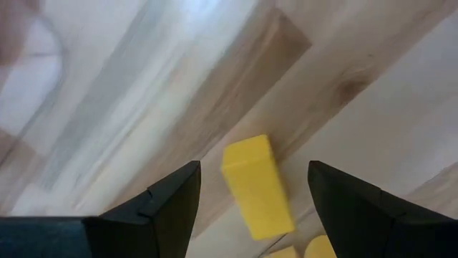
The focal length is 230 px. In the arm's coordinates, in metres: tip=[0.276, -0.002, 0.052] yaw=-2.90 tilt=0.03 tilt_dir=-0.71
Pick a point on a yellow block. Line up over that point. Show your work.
Yellow block: at (250, 171)
Where the gripper would land: (249, 148)
Error right in the picture ≈ 0.001 m
Error up in the picture ≈ -0.012 m
Picture right, in the arm's axes = (cos(yaw), sin(yaw)) = (cos(-2.90), sin(-2.90)) = (-0.971, -0.239)
Picture up, in the arm's axes = (-sin(yaw), cos(yaw)) = (0.239, -0.971)
Move = error right · picture right + error up · picture up = 0.001 · (-0.971, -0.239) + (-0.012) · (0.239, -0.971) = (-0.004, 0.011) m
New position = tip + move = (0.276, -0.002) + (-0.004, 0.011) = (0.272, 0.009) m
Length of the move = √((-0.004)² + 0.011²) = 0.012 m
Lined up to begin with (within 0.02 m)? 0.012 < 0.02, so yes
